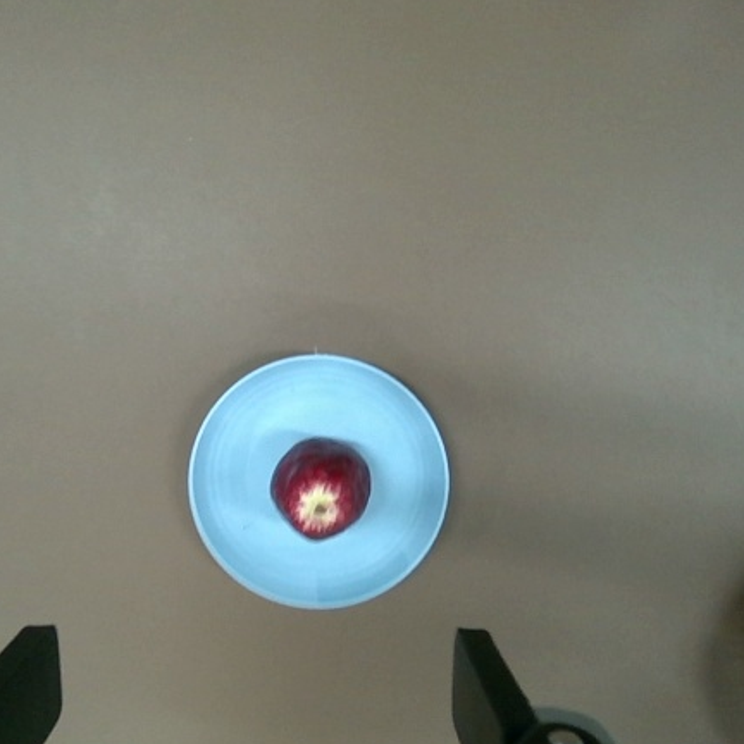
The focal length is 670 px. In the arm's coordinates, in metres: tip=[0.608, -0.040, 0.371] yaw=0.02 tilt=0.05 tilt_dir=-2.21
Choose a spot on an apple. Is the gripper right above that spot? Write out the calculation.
Apple: pixel (321, 488)
Spot straight below the gripper: (297, 443)
Gap right in the picture ≈ 0.017 m
Gap up in the picture ≈ -0.024 m
Picture right, in the arm's axes = (cos(yaw), sin(yaw)) = (cos(0.02), sin(0.02)) = (1.000, 0.020)
Picture up, in the arm's axes = (-sin(yaw), cos(yaw)) = (-0.020, 1.000)
Move = gap right * picture right + gap up * picture up = 0.017 * (1.000, 0.020) + (-0.024) * (-0.020, 1.000) = (0.017, -0.024) m
Goal = tip + move = (0.608, -0.040) + (0.017, -0.024) = (0.625, -0.064) m
Distance to move = sqrt(0.017^2 + (-0.024)^2) = 0.029 m
Lined up (within 0.02 m)? 0.029 >= 0.02, so no
